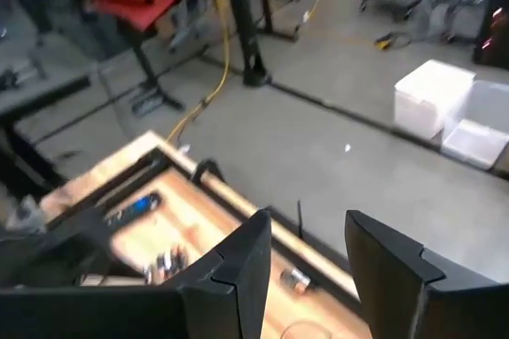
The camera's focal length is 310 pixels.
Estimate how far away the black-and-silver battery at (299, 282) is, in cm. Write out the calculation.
Physical span ≈ 5.1 cm
Endpoints: (284, 271), (308, 289)
Span in the image = √((308 - 284)² + (289 - 271)²) = 30 px
Depth = focal length × physical span / span in the image = 310 × 5.1 / 30 = 52.7 cm
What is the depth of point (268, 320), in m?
0.48
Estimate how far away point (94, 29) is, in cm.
317.1
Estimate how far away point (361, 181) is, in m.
1.74
